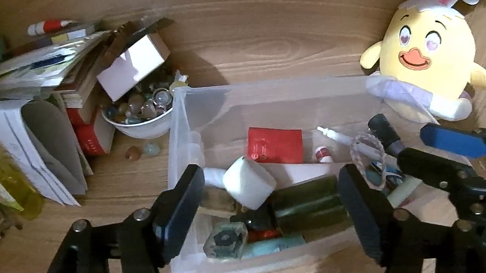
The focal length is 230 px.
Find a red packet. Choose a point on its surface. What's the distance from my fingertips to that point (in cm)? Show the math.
Where the fingertips would meet: at (271, 169), depth ≈ 13.1 cm
Red packet: at (274, 144), depth ≈ 22.8 cm
Forward = object depth - fingertip depth = 22.8 - 13.1 = 9.7 cm
Right of the fingertips ≈ 0.3 cm
Down from the fingertips ≈ 0.1 cm
Total distance = sqrt(forward^2 + right^2 + down^2) = sqrt(9.7^2 + 0.3^2 + 0.1^2) = 9.7 cm
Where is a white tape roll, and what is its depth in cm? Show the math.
Location: (248, 183)
Edges: (231, 166), (266, 199)
Apparent size = sqrt((266 - 231)^2 + (199 - 166)^2) = 48 px
Actual size ≈ 3.6 cm
Distance from the camera = focal length * actual size / apparent size = 230 * 3.6 / 48 = 17.2 cm
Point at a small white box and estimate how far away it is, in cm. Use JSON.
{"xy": [132, 66], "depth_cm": 19.7}
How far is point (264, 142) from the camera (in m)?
0.229
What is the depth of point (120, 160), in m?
0.225
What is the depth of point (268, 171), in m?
0.205
